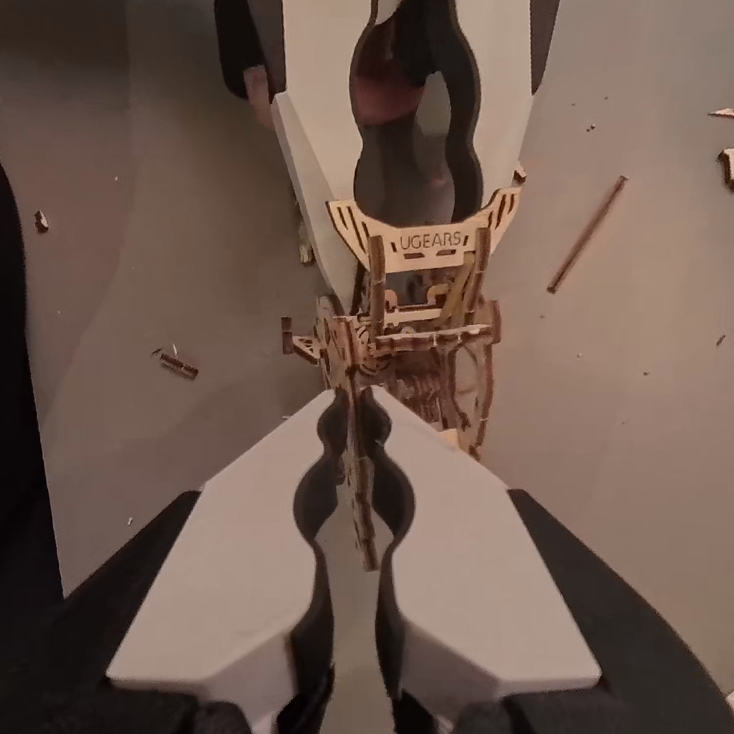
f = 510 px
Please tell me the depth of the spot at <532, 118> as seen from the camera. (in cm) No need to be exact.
Roughly 24 cm from the viewpoint.

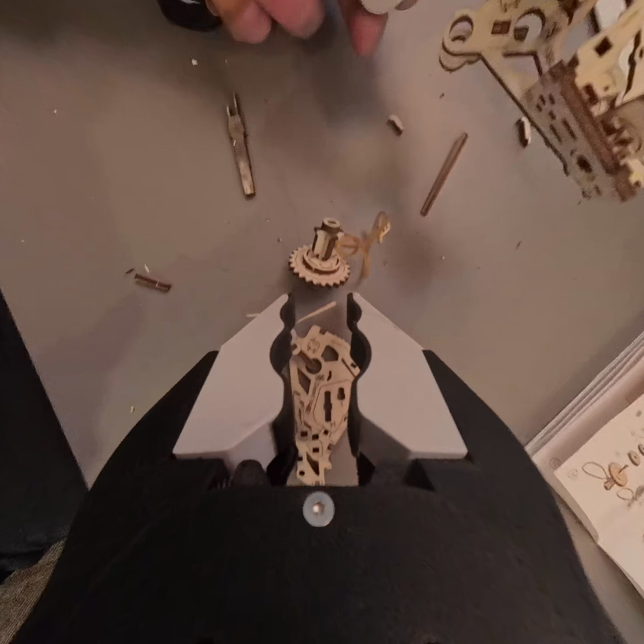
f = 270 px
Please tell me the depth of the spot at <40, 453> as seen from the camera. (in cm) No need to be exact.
Roughly 15 cm from the viewpoint.

